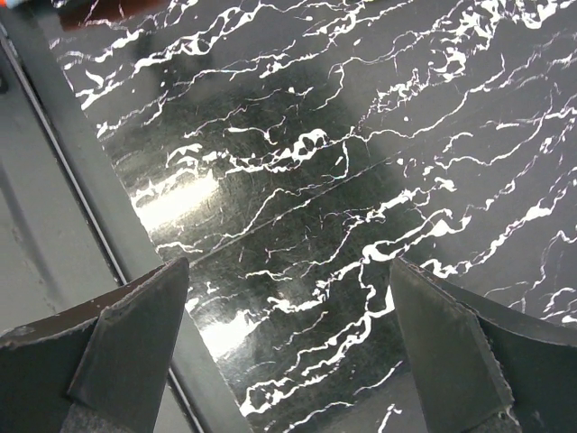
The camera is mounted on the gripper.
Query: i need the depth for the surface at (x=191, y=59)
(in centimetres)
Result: It's 37.0 centimetres away.
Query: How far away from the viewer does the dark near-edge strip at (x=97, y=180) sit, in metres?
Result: I'd say 0.340 metres.
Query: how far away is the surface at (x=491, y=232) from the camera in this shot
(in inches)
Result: I'd say 14.2 inches.
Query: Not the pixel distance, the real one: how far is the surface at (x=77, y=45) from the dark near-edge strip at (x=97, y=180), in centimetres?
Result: 15.0 centimetres
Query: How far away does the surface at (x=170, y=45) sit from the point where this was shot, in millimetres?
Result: About 372 millimetres from the camera.
